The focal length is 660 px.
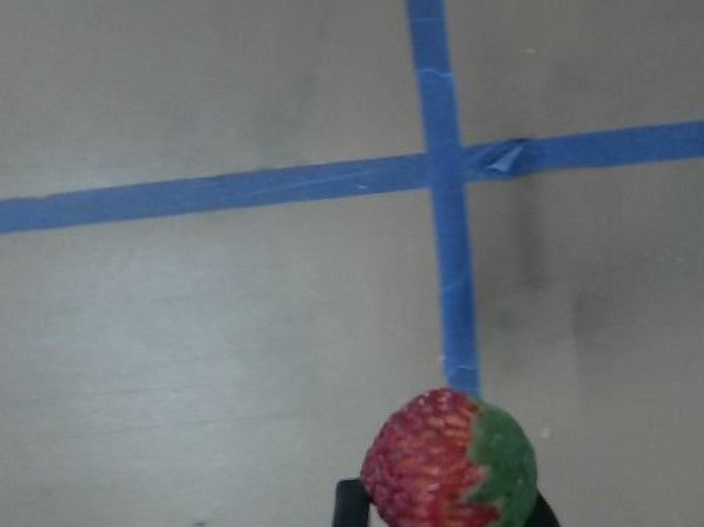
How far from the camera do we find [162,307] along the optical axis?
205 millimetres

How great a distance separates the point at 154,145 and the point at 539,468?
0.154 meters

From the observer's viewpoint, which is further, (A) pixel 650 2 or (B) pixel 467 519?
(A) pixel 650 2

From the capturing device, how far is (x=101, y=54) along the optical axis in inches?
7.41

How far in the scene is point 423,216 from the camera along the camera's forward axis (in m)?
0.191

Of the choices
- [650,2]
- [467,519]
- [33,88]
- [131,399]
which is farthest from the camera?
[131,399]

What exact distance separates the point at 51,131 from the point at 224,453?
11.1 centimetres

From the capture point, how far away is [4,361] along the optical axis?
0.703ft

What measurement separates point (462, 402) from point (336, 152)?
0.283ft

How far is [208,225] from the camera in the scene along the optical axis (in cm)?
19.7

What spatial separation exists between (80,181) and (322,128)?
0.073 metres

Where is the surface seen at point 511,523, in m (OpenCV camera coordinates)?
(0.031, 0.051, 0.125)

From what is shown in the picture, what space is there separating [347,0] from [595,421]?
14.4 cm

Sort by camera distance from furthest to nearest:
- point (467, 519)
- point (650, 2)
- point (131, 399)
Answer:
point (131, 399), point (650, 2), point (467, 519)

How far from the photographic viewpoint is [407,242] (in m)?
0.193

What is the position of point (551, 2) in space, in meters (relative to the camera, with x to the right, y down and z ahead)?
(0.053, -0.069, 0.174)

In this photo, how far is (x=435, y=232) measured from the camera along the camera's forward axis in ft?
0.629

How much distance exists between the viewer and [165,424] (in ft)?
0.705

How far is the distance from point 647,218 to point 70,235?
169 mm

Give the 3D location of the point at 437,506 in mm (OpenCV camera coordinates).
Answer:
(16, 45, 119)

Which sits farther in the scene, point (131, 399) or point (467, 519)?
point (131, 399)

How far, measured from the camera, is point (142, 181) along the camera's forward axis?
0.196 meters

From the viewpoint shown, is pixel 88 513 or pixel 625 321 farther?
pixel 88 513
